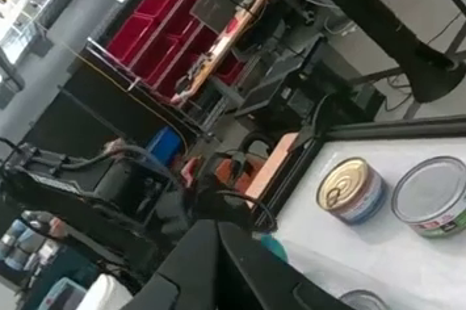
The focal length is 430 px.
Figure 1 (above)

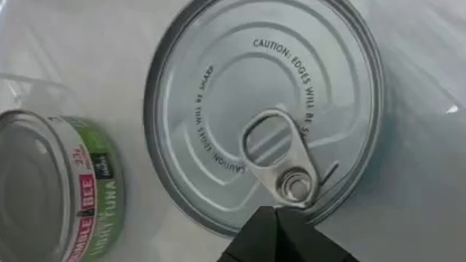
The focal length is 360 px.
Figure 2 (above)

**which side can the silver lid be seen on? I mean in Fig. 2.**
left

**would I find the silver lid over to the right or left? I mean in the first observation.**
right

